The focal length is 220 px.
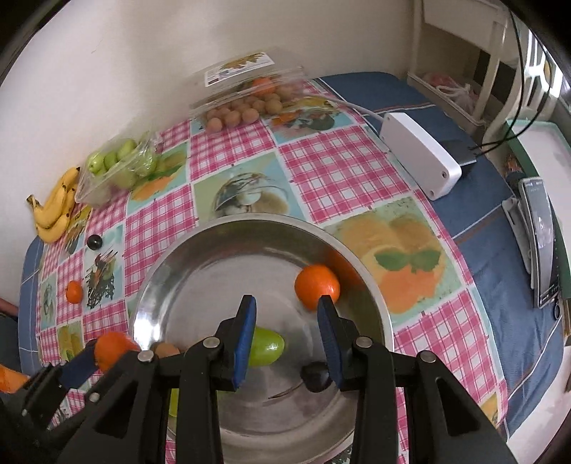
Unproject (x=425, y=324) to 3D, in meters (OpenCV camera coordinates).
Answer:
(0.129, 0.073, 0.160)

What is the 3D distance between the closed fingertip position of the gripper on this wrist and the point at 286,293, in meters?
0.07

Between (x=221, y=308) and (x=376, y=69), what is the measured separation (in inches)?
21.98

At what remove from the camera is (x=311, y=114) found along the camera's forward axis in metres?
0.29

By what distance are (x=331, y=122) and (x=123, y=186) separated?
34.2 centimetres

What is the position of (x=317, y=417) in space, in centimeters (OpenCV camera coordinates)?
(2.8, 14.7, 14.4)

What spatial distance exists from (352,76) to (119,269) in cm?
55.2

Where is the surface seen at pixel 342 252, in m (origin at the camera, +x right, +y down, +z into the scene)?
(0.045, 0.006, 0.168)

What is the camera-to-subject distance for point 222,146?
288 millimetres

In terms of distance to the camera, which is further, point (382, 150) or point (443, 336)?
point (382, 150)

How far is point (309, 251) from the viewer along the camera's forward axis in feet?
0.62

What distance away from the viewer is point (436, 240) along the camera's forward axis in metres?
0.19

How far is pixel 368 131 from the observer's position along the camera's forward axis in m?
0.26

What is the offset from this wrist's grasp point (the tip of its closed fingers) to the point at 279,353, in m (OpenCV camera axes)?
(-0.005, 0.048, 0.026)

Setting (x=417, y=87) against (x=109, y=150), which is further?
(x=417, y=87)

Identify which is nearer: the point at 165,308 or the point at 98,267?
the point at 165,308

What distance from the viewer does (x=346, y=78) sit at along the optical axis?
34.4cm

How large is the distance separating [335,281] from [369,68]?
0.49 m

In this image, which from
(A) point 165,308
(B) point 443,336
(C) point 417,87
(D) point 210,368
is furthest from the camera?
(C) point 417,87

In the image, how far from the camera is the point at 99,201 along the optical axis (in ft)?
0.89

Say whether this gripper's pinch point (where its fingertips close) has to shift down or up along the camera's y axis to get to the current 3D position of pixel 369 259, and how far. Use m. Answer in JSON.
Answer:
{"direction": "up", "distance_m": 0.023}

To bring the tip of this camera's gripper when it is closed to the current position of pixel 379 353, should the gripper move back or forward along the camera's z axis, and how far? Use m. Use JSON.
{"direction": "back", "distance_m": 0.063}

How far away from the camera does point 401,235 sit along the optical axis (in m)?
0.20

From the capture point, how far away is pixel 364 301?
158 mm

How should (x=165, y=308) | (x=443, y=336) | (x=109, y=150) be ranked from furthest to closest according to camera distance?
(x=109, y=150), (x=165, y=308), (x=443, y=336)

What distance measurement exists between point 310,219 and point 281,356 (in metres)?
0.14

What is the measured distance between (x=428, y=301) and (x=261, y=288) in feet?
0.52
